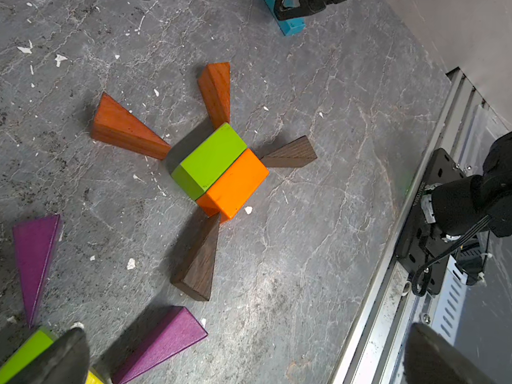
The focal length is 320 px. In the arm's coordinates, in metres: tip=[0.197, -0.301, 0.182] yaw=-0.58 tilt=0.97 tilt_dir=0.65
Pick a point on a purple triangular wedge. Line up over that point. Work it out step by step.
Purple triangular wedge: at (179, 331)
Going straight down, the gripper lands at: (151, 333)
Error right in the image ≈ 0.017 m
Error up in the image ≈ 0.001 m
Image right, in the arm's axes = (cos(yaw), sin(yaw)) = (cos(-0.58), sin(-0.58)) = (0.836, -0.548)
Image up, in the arm's axes = (-sin(yaw), cos(yaw)) = (0.548, 0.836)
Move = error right × image right + error up × image up = 0.017 × (0.836, -0.548) + 0.001 × (0.548, 0.836) = (0.015, -0.008) m
Target = tip + move = (0.197, -0.301) + (0.015, -0.008) = (0.212, -0.309) m
Length of the move = √(0.015² + (-0.008)²) = 0.017 m
Lined up to begin with (within 0.02 m)? 0.017 < 0.02, so yes
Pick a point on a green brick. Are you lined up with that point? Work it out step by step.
Green brick: at (202, 168)
Going straight down, the gripper lands at: (151, 333)
Error right in the image ≈ 0.024 m
Error up in the image ≈ 0.113 m
Image right, in the arm's axes = (cos(yaw), sin(yaw)) = (cos(-0.58), sin(-0.58)) = (0.836, -0.548)
Image up, in the arm's axes = (-sin(yaw), cos(yaw)) = (0.548, 0.836)
Move = error right × image right + error up × image up = 0.024 × (0.836, -0.548) + 0.113 × (0.548, 0.836) = (0.082, 0.081) m
Target = tip + move = (0.197, -0.301) + (0.082, 0.081) = (0.279, -0.220) m
Length of the move = √(0.082² + 0.081²) = 0.115 m
Lined up (within 0.02 m)? 0.115 ≥ 0.02, so no
